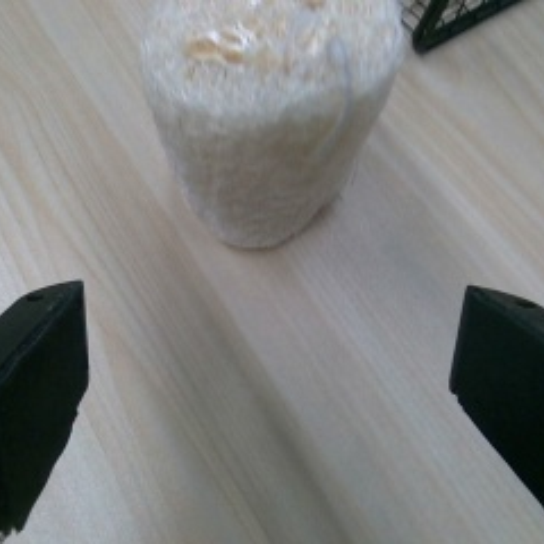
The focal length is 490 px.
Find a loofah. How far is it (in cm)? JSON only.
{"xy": [270, 71], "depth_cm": 10.1}
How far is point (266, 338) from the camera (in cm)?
16.9
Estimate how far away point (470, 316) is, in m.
0.093
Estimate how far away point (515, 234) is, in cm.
18.1
